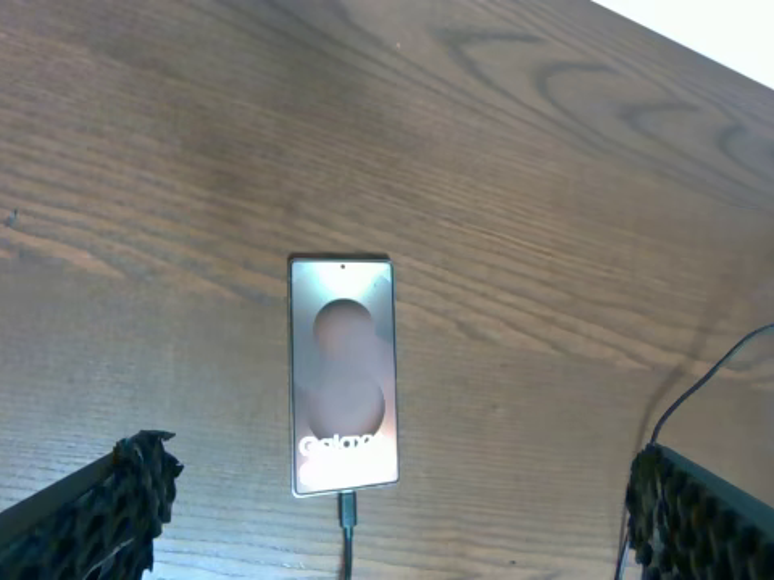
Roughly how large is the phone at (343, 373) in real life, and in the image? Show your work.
True span: about 16.5 cm
Opposite edges: (341, 257), (345, 489)
Span in pixels = sqrt((345 - 341)^2 + (489 - 257)^2) = 232 px
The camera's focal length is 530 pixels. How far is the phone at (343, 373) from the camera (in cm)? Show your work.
Distance = focal length * true span / span in pixels = 530 * 16.5 / 232 = 37.7 cm
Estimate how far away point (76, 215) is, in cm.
32.7
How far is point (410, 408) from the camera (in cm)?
39.7
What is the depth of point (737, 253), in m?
0.555
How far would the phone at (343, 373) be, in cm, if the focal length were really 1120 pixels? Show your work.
Distance = focal length * true span / span in pixels = 1120 * 16.5 / 232 = 79.7 cm
